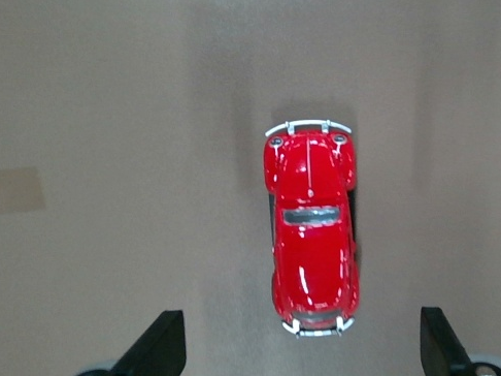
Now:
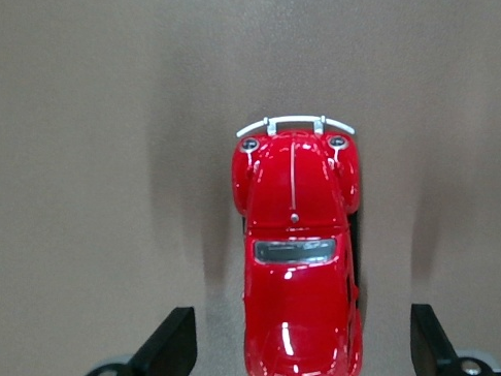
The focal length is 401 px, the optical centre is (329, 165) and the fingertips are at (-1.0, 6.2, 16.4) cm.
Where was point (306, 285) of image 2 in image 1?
[319, 240]
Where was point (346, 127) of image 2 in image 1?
[345, 128]
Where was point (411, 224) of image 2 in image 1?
[394, 198]
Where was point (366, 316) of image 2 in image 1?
[360, 269]
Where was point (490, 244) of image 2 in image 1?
[453, 213]
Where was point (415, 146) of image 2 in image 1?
[396, 140]
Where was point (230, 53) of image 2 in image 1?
[257, 73]
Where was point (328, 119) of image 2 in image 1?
[332, 122]
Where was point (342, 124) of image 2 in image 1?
[342, 125]
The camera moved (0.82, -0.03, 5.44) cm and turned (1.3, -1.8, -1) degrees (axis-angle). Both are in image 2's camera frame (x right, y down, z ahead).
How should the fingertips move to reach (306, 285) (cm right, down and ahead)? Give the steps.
Same point in image 1: (319, 240)
Lens distortion: small
With the camera's turn undone = (319, 240) rotated by (-1.3, 1.8, 1) degrees = (330, 249)
Shift in y = 249 − 285 = -36 px
Pixels from centre = 249 − 165 = 84 px
Depth = (focal length × move down − pixels from centre × move ahead) ÷ shift = (401 × (-0.03) − 84 × 5.44) ÷ (-36) = (-12.03 − 456.96) ÷ (-36) = -468.99 ÷ (-36) = 13.0 cm
Right of the camera = (x − centre x) × depth ÷ focal length = (306 − 329) × 13.0 ÷ 401 = -0.7 cm
Down from the camera = (y − centre y) × depth ÷ focal length = (285 − 165) × 13.0 ÷ 401 = 3.9 cm
Offset = (right, down, depth) − fingertips = (-0.7, 3.9, 13.0) − (-1.0, 6.2, 16.4) = (0.3, -2.3, -3.4) cm
If I closed now, would that point be between the fingertips? no
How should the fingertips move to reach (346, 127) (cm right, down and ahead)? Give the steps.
Same point in image 1: (345, 128)
Lens distortion: small
With the camera's turn undone = (345, 128) rotated by (-1.3, 1.8, 1) degrees = (358, 137)
Shift in x = 358 − 346 = 12 px
Pixels from centre = 358 − 329 = 29 px
Depth = (focal length × move right − pixels from centre × move ahead) ÷ shift = (401 × 0.82 − 29 × 5.44) ÷ 12 = (328.82 − 157.76) ÷ 12 = 171.06 ÷ 12 = 14.3 cm
Right of the camera = (x − centre x) × depth ÷ focal length = (346 − 329) × 14.3 ÷ 401 = 0.6 cm
Down from the camera = (y − centre y) × depth ÷ focal length = (127 − 165) × 14.3 ÷ 401 = -1.4 cm
Offset = (right, down, depth) − fingertips = (0.6, -1.4, 14.3) − (-1.0, 6.2, 16.4) = (1.6, -7.6, -2.1) cm
If I closed now, would that point be between the fingertips? no
